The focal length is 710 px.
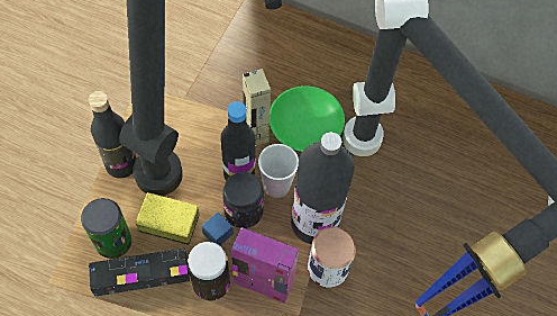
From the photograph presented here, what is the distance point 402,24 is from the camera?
102.0cm

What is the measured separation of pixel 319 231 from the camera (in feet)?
4.05

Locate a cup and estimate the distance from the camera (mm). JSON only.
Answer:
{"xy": [277, 166], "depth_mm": 1332}

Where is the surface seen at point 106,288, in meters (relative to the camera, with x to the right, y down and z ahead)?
(-0.292, 0.220, 1.211)

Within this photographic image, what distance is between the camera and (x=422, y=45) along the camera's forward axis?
40.32 inches

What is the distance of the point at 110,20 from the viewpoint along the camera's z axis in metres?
2.45

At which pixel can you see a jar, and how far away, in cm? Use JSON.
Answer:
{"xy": [243, 199], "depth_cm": 122.2}

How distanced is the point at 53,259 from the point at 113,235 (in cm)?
96.3

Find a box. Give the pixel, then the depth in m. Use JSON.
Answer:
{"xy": [138, 272], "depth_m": 1.218}

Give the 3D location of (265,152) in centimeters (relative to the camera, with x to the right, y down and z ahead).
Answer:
(-2.3, -1.0, 127.4)

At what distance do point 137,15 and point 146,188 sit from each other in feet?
1.38

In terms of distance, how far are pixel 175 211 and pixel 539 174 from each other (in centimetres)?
61.6

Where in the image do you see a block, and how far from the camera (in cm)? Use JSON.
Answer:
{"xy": [217, 229], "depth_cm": 126.1}

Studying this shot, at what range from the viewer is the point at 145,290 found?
1.25 meters

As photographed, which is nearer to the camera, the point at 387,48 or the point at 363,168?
the point at 387,48

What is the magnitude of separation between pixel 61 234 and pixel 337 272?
1.17 m

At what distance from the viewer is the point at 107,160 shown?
128.3 centimetres

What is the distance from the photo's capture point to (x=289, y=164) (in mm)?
1308

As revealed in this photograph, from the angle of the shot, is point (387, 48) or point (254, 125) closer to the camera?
point (387, 48)

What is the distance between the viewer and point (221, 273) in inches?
45.27
